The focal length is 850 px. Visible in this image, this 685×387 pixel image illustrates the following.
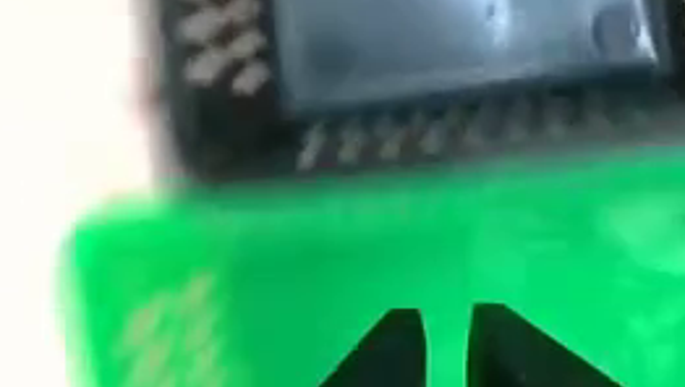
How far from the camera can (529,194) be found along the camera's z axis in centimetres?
18.3

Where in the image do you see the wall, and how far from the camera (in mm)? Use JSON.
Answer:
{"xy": [542, 207], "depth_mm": 183}

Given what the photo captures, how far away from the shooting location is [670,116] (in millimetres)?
148

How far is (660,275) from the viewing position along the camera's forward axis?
0.604 ft

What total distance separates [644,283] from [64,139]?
0.13 meters

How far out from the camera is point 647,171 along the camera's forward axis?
7.19 inches

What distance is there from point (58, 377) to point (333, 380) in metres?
0.12

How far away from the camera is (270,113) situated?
17.3cm

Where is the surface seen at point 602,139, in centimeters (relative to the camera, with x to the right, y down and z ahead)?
(4.3, -0.9, 14.0)

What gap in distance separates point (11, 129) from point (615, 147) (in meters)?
0.12

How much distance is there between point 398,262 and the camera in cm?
18.3

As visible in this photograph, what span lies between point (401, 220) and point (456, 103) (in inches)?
1.07

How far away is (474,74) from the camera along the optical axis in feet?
0.59

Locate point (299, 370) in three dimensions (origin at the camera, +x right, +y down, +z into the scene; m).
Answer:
(-0.009, 0.038, 0.184)

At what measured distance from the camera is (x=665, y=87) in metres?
0.17
